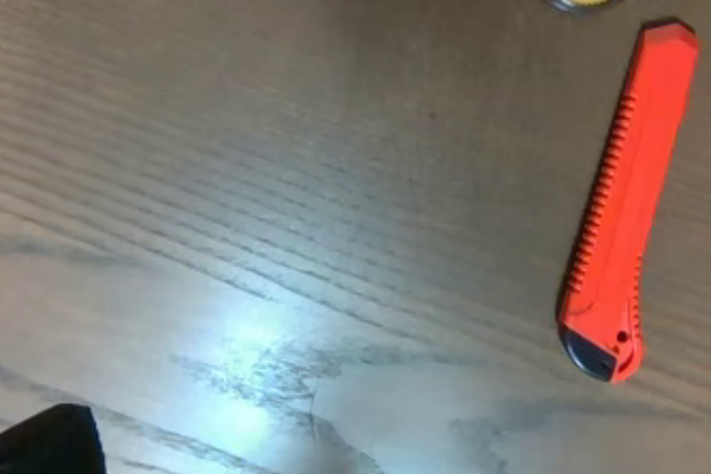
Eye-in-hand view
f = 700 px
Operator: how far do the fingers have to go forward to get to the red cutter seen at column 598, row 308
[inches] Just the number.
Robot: 6.5
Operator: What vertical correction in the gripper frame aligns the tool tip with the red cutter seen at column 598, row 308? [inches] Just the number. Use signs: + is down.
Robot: 3.6
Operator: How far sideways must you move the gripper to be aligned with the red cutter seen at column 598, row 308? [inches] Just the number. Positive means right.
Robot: 3.0
